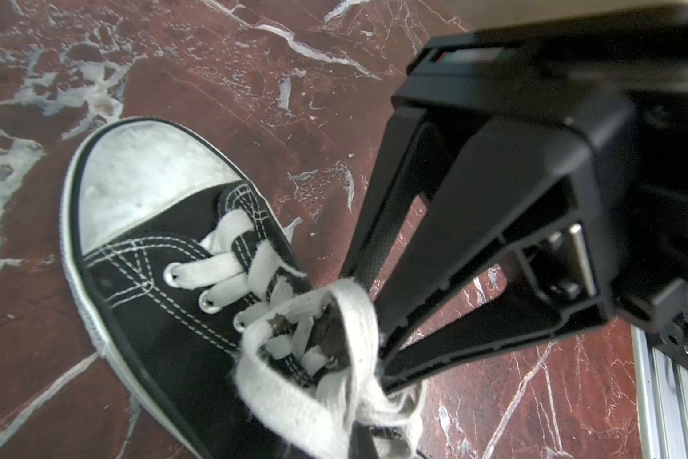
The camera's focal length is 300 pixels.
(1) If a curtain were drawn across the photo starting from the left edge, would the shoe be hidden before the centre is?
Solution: yes
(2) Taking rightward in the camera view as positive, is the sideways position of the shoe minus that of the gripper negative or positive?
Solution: negative
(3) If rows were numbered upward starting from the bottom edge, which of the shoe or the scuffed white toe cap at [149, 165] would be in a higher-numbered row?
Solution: the scuffed white toe cap
